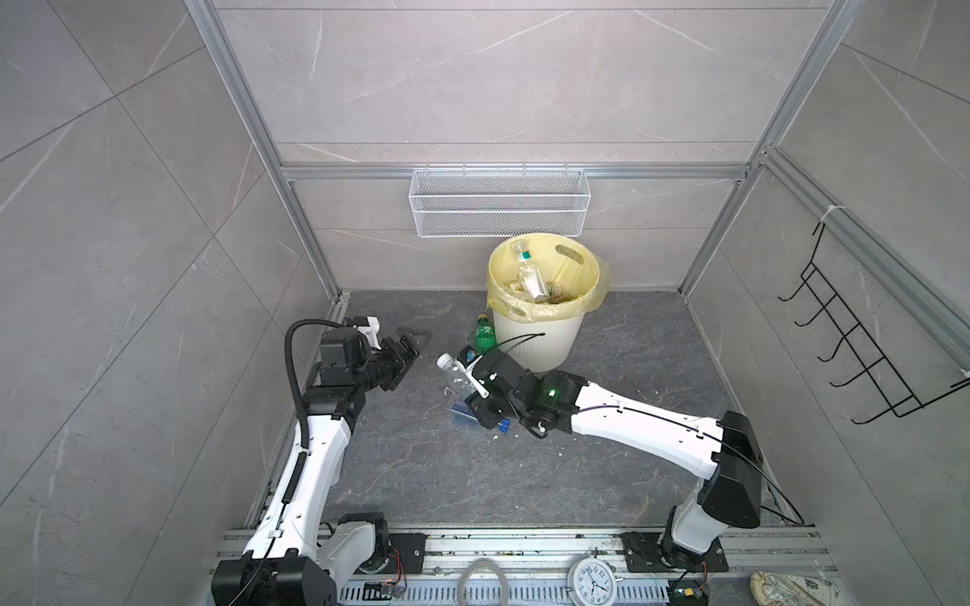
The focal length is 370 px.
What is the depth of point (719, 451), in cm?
43.2
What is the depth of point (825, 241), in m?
0.76
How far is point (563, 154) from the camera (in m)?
0.92
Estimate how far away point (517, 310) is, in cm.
80.6
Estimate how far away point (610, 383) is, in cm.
101.1
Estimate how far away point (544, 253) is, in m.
0.97
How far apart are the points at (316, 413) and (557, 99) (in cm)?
78.9
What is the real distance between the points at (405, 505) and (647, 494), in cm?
54.3
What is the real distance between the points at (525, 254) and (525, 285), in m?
0.08
